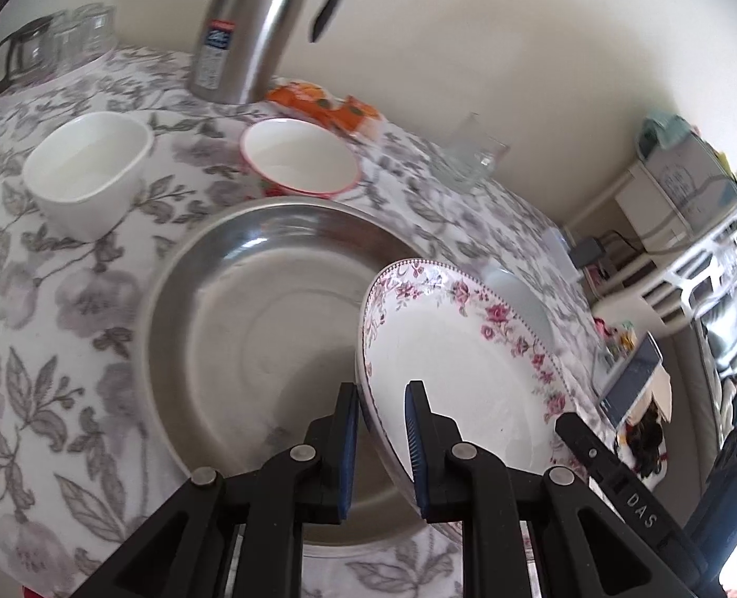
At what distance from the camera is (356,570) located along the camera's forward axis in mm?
164

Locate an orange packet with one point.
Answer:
[327,106]

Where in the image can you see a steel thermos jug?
[253,27]

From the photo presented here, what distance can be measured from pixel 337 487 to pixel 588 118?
0.76 m

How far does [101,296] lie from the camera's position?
0.578 ft

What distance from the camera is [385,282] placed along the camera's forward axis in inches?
6.40

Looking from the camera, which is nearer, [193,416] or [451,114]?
[193,416]

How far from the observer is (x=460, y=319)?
211 millimetres

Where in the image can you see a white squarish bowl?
[88,171]

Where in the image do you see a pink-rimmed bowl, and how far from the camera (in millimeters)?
[301, 158], 313 millimeters

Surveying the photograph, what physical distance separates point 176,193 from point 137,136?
0.232ft

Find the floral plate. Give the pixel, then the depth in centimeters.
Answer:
[458,368], 19.0 centimeters

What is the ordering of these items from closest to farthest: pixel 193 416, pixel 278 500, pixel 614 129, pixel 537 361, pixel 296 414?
1. pixel 278 500
2. pixel 193 416
3. pixel 296 414
4. pixel 537 361
5. pixel 614 129

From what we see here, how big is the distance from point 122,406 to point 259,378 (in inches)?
3.88

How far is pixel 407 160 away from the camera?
460 millimetres

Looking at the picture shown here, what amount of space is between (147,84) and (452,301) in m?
0.49

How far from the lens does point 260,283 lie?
0.696ft

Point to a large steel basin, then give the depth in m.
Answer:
(253, 326), 0.197 m

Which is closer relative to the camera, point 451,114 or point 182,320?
point 182,320

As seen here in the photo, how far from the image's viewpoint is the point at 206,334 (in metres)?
0.18

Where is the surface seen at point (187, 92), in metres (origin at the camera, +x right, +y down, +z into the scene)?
(-0.251, -0.287, 0.325)

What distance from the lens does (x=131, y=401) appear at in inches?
6.24

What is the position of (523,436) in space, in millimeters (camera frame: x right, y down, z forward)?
(101, 90, 180)
